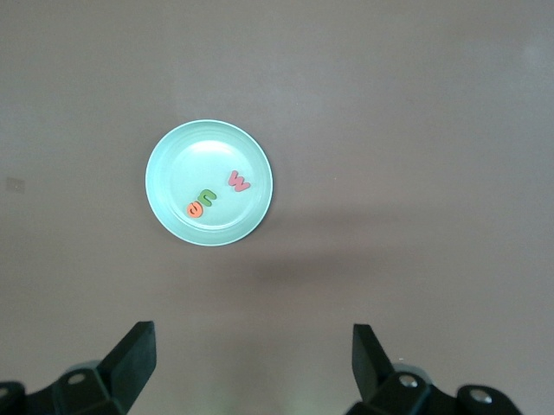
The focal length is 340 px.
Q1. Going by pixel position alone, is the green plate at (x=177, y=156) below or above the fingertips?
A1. Above.

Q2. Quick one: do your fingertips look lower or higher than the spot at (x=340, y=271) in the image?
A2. Lower.

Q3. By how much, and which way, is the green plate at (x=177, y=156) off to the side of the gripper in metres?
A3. 0.148 meters to the left.

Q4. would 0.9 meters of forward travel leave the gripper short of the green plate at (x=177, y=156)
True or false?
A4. False.

